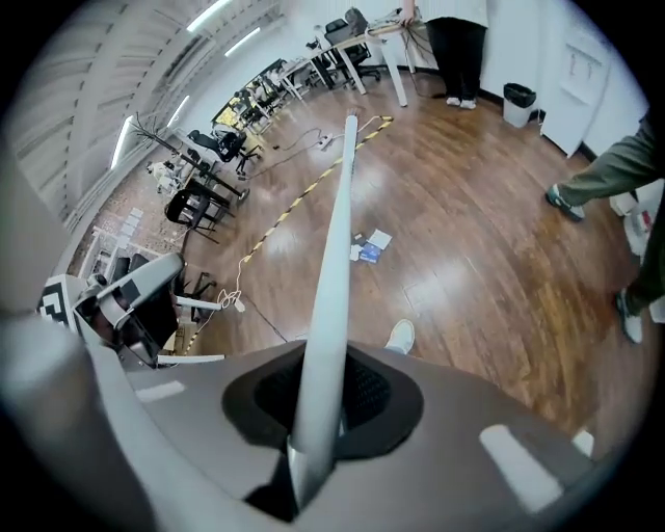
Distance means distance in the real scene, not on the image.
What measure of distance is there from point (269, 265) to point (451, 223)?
1230mm

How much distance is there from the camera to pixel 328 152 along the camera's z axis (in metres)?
1.31

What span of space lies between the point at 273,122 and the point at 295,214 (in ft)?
11.51

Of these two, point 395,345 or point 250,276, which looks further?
point 250,276

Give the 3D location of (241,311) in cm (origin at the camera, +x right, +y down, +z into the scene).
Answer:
(-75.2, 41.8, 121.1)

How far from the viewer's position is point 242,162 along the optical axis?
231.0cm

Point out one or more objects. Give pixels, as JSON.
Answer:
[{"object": "handle", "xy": [334, 259]}]

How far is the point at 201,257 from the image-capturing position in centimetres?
218.8

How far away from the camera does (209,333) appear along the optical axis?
1.41 metres

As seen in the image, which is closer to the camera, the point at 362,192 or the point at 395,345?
the point at 395,345

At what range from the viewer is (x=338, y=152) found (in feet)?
4.07

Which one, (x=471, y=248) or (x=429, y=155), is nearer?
(x=471, y=248)

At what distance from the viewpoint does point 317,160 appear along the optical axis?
1.35 metres

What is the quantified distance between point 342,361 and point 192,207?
2980mm

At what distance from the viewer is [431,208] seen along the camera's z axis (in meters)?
0.72

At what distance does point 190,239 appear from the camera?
304.8cm

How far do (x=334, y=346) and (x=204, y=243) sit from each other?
3115 mm

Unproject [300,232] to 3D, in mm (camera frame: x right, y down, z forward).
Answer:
(-211, -225, 1138)
